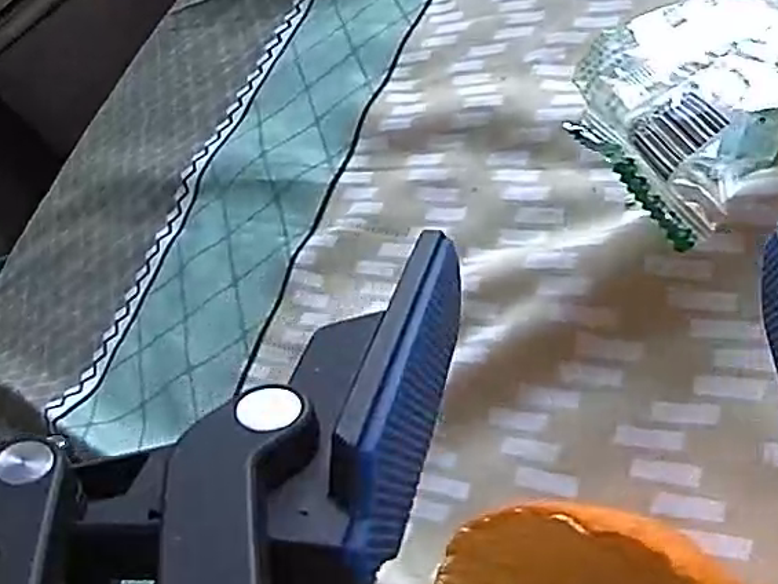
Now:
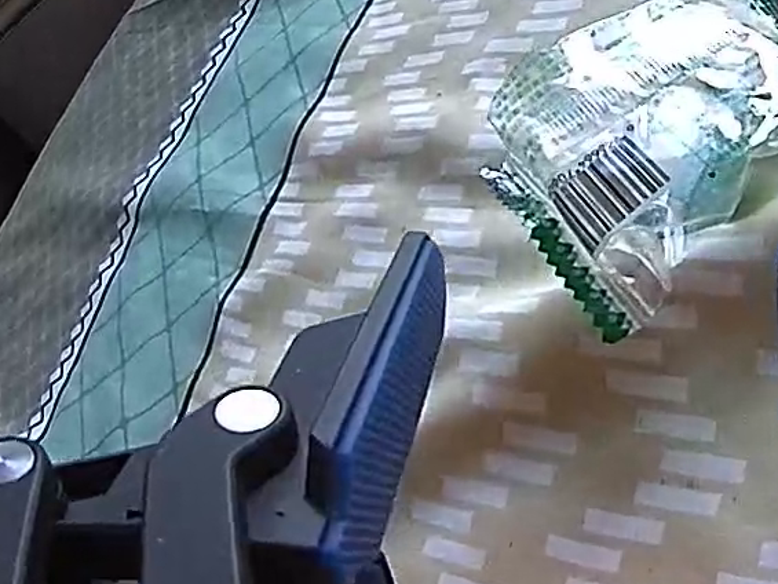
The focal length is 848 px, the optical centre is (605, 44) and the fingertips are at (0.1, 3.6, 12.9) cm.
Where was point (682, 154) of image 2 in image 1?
[736, 108]
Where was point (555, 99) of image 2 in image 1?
[631, 65]
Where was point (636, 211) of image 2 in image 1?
[700, 151]
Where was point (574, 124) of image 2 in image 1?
[649, 83]
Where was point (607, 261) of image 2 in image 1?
[675, 190]
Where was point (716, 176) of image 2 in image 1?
[762, 126]
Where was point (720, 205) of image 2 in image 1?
[764, 151]
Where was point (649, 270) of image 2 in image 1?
[709, 199]
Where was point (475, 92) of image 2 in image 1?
[538, 76]
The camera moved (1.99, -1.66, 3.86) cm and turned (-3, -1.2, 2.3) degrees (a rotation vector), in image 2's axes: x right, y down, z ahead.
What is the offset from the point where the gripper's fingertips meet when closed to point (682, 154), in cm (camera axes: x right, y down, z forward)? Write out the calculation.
In image 1: (736, 108)
Lens distortion: small
With the camera's turn undone = (736, 108) rotated by (3, 1.2, -2.3) degrees = (755, 58)
Parallax in y = 58 − 154 = -96 px
Pixels from centre = 58 − 44 = 14 px
Depth = (focal length × move down − pixels from centre × move ahead) / parallax = (848 × (-1.66) − 14 × 3.86) / (-96) = (-1407.68 − 54.04) / (-96) = -1461.72 / (-96) = 15.2 cm
Right of the camera = (x − centre x) × depth / focal length = (682 − 605) × 15.2 / 848 = 1.4 cm
Down from the camera = (y − centre y) × depth / focal length = (154 − 44) × 15.2 / 848 = 2.0 cm
From the fingertips = (right, down, depth) − fingertips = (1.4, 2.0, 15.2) − (0.1, 3.6, 12.9) = (1.3, -1.6, 2.3) cm
Would the fingertips close on that exact spot? no
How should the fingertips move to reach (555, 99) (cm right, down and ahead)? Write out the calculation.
In image 1: (631, 65)
Lens distortion: small
With the camera's turn undone = (631, 65) rotated by (3, 1.2, -2.3) degrees = (649, 19)
Parallax in x = 649 − 555 = 94 px
Pixels from centre = 649 − 605 = 44 px
Depth = (focal length × move right − pixels from centre × move ahead) / parallax = (848 × 1.99 − 44 × 3.86) / 94 = (1687.52 − 169.84) / 94 = 1517.68 / 94 = 16.1 cm
Right of the camera = (x − centre x) × depth / focal length = (555 − 605) × 16.1 / 848 = -0.9 cm
Down from the camera = (y − centre y) × depth / focal length = (99 − 44) × 16.1 / 848 = 1.0 cm
From the fingertips = (right, down, depth) − fingertips = (-0.9, 1.0, 16.1) − (0.1, 3.6, 12.9) = (-1.0, -2.6, 3.2) cm
Would the fingertips close on that exact spot? no
